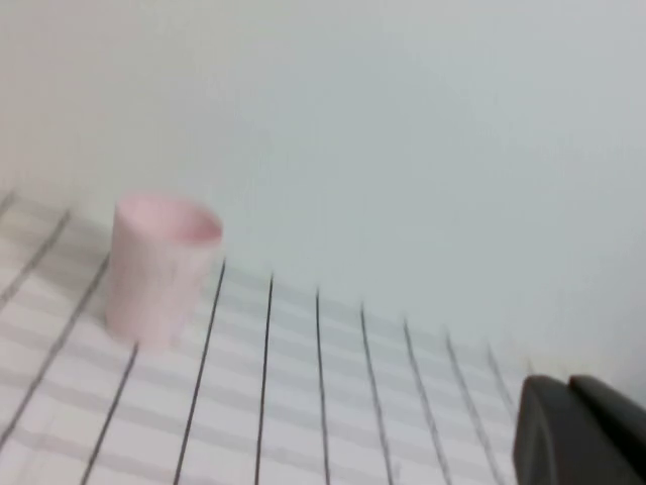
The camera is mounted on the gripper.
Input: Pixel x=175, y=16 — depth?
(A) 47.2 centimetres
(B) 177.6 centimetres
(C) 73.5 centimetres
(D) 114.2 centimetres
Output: (A)
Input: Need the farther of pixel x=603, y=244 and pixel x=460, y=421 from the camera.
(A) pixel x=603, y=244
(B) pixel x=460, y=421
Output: (A)
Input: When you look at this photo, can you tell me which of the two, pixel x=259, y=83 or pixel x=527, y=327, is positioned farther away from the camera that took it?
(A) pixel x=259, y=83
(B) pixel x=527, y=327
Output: (B)
